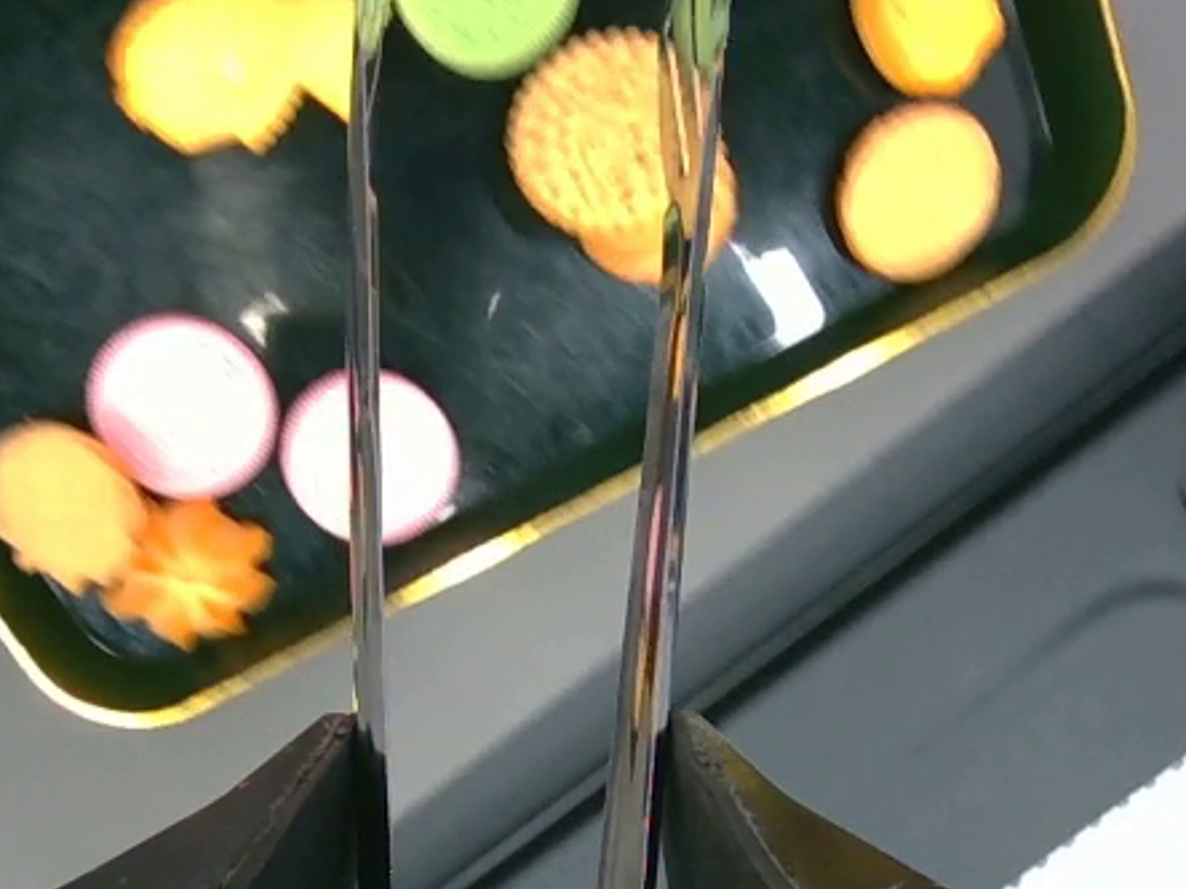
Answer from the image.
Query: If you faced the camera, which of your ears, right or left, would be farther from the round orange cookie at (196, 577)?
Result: left
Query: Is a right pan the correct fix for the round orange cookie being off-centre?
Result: no
